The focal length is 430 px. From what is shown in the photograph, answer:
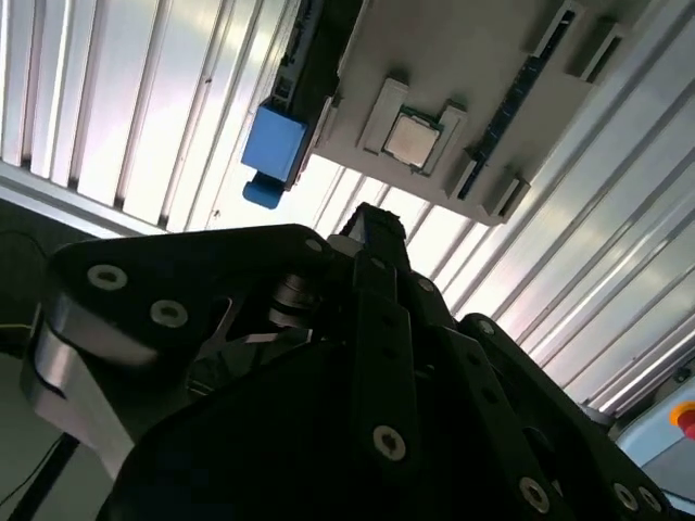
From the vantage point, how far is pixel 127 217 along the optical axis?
379mm

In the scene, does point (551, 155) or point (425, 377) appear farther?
point (551, 155)

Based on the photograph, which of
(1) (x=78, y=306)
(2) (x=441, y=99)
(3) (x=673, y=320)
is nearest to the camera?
(1) (x=78, y=306)

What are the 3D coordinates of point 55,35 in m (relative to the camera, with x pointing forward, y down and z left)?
(0.307, -0.160, 0.209)

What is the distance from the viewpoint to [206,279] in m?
0.09

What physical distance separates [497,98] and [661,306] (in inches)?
10.51

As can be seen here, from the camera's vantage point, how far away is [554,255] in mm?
381

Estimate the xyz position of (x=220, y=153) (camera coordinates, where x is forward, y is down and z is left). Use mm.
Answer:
(348, -84, 101)

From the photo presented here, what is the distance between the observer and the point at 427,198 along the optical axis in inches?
13.78

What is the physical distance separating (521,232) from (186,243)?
0.34 metres

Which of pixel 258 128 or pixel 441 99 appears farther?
pixel 441 99

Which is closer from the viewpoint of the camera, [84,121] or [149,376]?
[149,376]

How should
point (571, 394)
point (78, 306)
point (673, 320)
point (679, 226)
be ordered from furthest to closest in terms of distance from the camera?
point (571, 394), point (673, 320), point (679, 226), point (78, 306)

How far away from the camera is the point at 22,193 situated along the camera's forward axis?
0.37 m

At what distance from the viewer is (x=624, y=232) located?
367 mm

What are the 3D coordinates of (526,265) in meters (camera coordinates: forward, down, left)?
(0.388, 0.007, -0.163)

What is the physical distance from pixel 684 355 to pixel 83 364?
0.54m

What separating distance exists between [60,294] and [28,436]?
179.8cm

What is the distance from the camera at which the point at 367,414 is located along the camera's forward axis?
7.0 centimetres

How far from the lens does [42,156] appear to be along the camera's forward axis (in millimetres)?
354

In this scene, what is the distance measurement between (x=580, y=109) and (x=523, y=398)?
280 millimetres

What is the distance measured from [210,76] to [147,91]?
52 millimetres

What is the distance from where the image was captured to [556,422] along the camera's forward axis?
0.326 ft
